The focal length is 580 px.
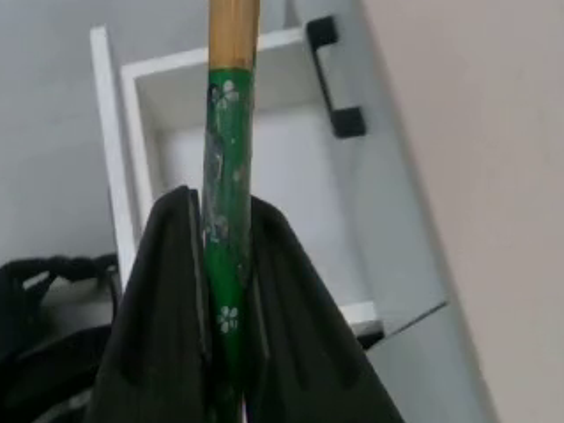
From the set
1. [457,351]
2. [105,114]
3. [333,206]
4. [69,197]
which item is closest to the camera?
[457,351]

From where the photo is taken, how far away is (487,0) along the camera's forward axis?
0.350 metres

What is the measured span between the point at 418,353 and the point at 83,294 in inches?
25.17

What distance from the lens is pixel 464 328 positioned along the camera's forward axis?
11.31 inches

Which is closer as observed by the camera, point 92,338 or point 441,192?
point 441,192

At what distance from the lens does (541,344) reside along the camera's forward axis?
28.9 cm

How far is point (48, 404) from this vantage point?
32.66 inches

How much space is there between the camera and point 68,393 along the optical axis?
838 millimetres

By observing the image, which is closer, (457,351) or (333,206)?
(457,351)

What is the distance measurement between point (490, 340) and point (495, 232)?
0.174 ft

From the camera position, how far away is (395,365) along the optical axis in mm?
454

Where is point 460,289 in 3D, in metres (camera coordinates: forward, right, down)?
(0.292, 0.082, 0.037)

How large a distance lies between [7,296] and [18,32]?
0.796m

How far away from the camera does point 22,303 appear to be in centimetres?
80.8

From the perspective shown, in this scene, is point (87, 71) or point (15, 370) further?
point (87, 71)

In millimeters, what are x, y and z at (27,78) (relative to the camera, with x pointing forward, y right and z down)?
(1283, -597, -316)

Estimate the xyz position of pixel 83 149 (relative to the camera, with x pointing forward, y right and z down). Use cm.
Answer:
(122.0, -43.5, -13.9)

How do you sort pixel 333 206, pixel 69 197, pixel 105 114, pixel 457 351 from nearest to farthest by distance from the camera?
1. pixel 457 351
2. pixel 105 114
3. pixel 333 206
4. pixel 69 197

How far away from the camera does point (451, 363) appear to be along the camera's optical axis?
0.306 m

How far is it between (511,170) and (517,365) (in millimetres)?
96

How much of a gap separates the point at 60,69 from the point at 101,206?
360 mm

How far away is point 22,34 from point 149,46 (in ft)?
1.111

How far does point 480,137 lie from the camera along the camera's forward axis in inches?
12.63
